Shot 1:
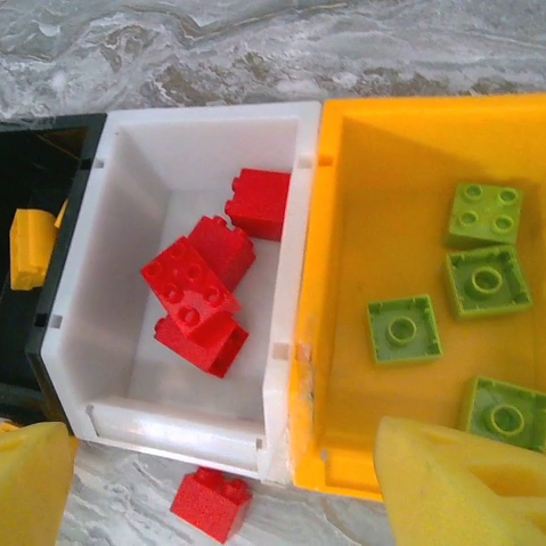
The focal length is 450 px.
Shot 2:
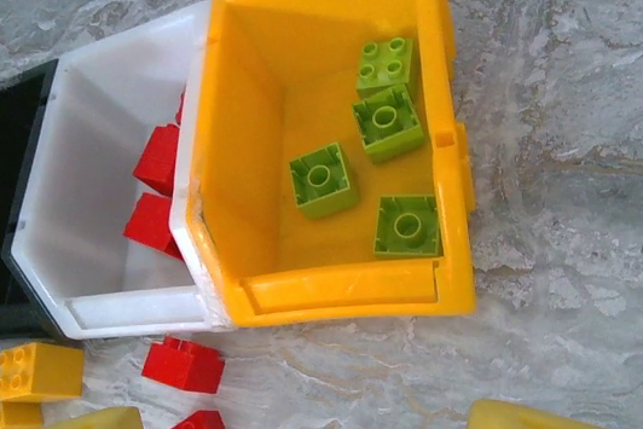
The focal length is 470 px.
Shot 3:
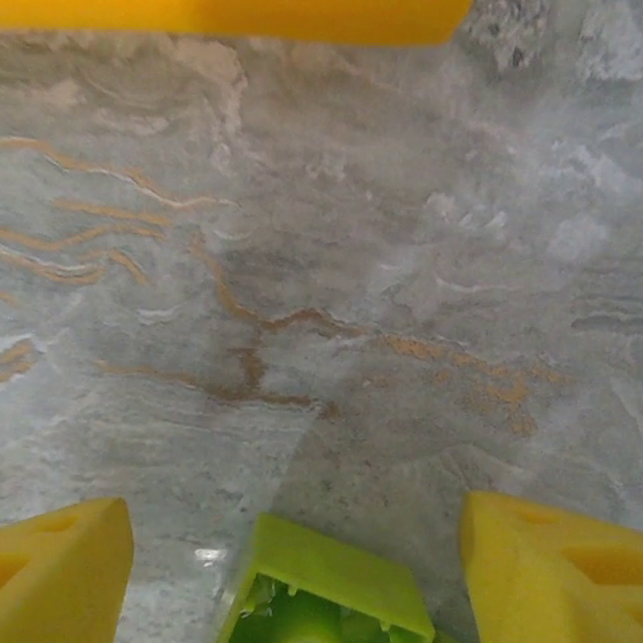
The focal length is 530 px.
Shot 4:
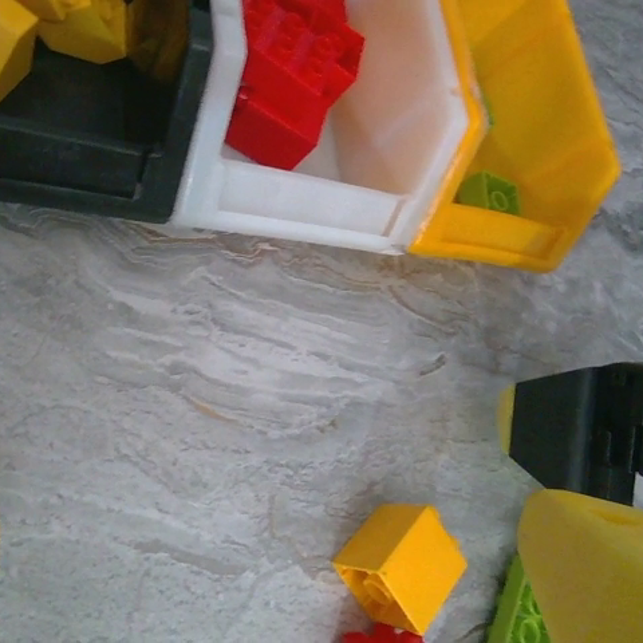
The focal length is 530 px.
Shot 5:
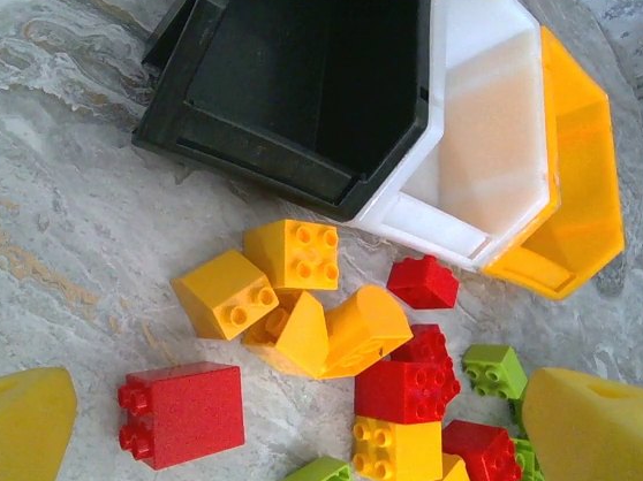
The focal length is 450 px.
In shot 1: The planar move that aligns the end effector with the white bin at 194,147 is 1.4 cm left and 2.8 cm up.
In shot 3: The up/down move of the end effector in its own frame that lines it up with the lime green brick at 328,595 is 0.2 cm down.
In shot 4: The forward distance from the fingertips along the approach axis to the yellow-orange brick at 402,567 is 7.7 cm.
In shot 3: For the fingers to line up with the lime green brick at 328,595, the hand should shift 0.5 cm right.
